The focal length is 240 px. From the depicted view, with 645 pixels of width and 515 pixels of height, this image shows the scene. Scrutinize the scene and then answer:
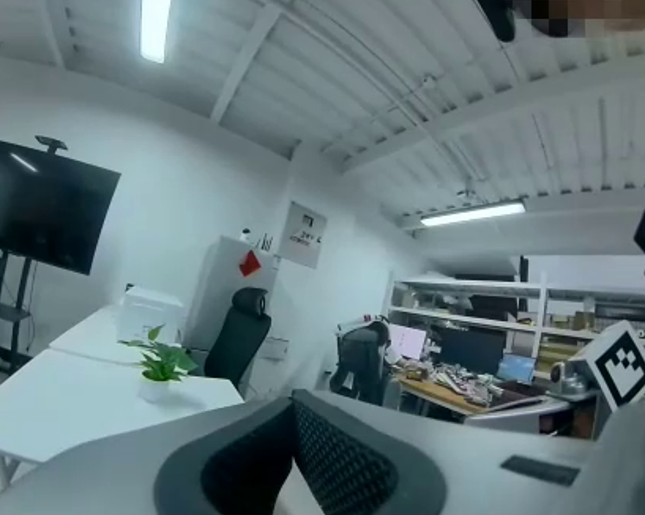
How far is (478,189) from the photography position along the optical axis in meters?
2.61

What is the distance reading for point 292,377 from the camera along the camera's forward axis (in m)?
2.29

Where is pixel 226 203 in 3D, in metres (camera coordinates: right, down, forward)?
(-0.920, -0.536, 2.182)

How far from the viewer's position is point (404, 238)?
154.50 inches

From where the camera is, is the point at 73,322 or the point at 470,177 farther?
the point at 470,177

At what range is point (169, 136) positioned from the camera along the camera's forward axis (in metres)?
1.86

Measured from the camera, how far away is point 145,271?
170.5 cm

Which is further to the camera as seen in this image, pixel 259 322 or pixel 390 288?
pixel 390 288

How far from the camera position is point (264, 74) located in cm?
174.2

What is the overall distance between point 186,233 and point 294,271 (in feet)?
3.55

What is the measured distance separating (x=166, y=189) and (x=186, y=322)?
1.22 metres

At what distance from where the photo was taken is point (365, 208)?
131.11 inches

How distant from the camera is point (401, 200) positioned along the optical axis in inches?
133.70

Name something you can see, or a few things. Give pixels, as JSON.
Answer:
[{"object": "stand", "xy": [26, 285]}]

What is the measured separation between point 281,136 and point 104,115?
1805mm

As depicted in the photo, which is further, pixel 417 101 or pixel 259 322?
pixel 417 101

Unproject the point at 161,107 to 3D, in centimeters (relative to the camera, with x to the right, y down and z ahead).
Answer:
(-149.1, -149.8, 181.4)

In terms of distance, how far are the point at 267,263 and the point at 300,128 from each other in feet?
5.02
